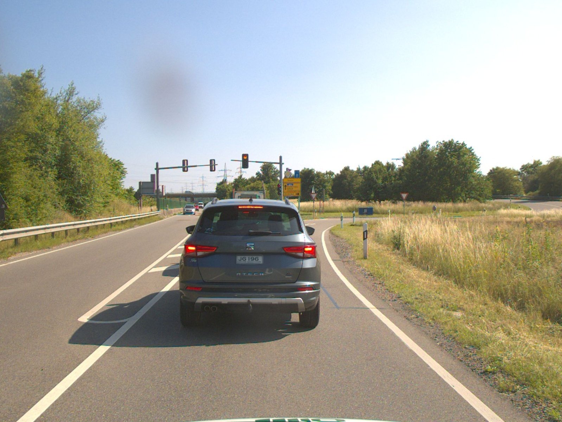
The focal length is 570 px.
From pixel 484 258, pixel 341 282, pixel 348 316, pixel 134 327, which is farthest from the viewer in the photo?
pixel 484 258

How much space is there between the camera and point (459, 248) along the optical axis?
14031 millimetres

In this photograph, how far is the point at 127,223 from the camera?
39358 millimetres

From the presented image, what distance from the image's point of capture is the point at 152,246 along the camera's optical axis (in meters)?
21.2

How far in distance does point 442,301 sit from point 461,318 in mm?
1275

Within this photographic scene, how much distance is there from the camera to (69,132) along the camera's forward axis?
1356 inches

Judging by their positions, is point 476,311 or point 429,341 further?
point 476,311

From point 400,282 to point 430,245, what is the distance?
5445 millimetres

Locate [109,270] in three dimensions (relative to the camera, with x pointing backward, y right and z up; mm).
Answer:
(-13457, -4090, -1342)

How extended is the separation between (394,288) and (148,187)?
172 feet

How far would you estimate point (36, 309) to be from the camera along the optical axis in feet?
27.5

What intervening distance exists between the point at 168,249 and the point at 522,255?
11.4m

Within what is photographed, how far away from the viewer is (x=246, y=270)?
6598 millimetres

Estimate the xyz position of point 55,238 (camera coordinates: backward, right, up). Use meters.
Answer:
(-21.85, -8.76, -1.03)

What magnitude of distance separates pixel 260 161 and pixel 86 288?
1870 inches

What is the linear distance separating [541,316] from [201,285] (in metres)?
4.99

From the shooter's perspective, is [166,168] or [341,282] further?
[166,168]

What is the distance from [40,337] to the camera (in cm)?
662

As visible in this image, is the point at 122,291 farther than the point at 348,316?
Yes

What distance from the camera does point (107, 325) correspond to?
729 centimetres

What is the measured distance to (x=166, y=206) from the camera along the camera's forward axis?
69969 millimetres

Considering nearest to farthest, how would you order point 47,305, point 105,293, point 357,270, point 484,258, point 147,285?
1. point 47,305
2. point 105,293
3. point 147,285
4. point 484,258
5. point 357,270

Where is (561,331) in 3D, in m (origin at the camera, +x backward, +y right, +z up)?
(-8.01, 3.92, -1.60)
